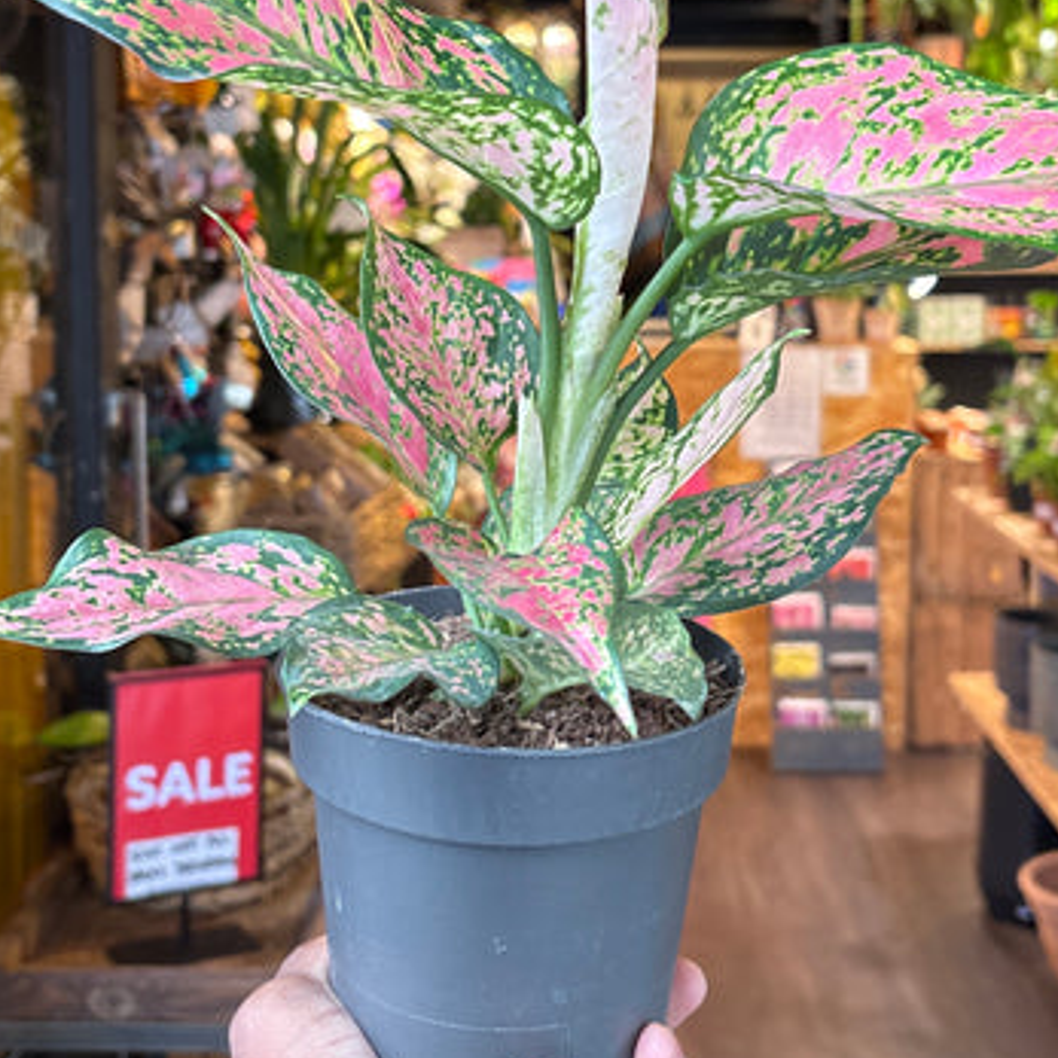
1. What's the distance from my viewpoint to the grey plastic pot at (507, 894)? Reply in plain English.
27.4 in.
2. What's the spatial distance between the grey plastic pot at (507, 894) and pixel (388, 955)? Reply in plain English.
Around 1.9 in.
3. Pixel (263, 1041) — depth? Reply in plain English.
Pixel (263, 1041) sits about 29.6 in away.
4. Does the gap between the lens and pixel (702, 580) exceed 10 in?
yep
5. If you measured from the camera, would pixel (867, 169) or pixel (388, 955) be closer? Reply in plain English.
Pixel (867, 169) is nearer the lens.
